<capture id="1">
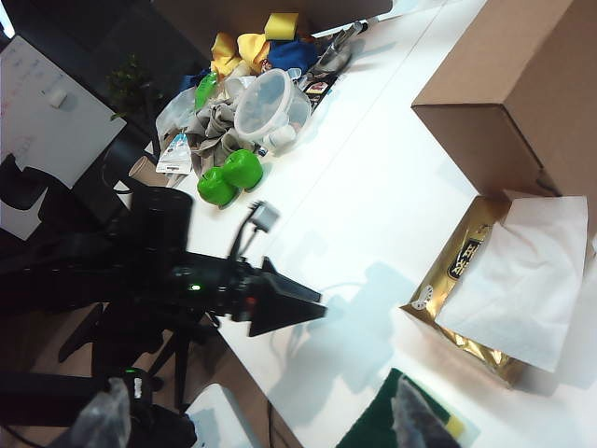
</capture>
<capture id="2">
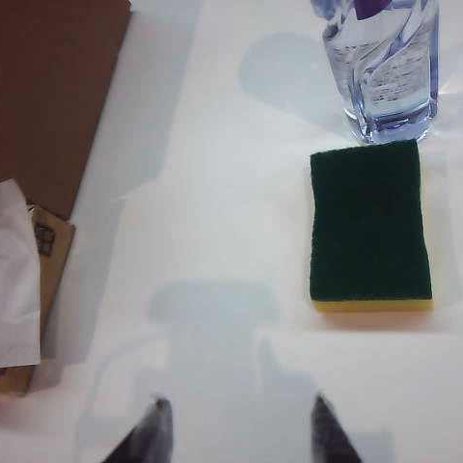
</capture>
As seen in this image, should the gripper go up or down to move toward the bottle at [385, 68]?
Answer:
Up.
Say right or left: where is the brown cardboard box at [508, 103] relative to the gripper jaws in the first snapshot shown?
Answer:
Right.
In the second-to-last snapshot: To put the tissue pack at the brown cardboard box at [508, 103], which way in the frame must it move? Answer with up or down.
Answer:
Up.
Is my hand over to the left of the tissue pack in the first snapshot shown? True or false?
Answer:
True.
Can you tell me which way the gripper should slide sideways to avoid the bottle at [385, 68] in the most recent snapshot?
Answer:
Left.
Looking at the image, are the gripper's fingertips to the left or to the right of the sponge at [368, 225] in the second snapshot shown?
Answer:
Left.
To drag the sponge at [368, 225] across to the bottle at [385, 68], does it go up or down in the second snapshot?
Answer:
Up.
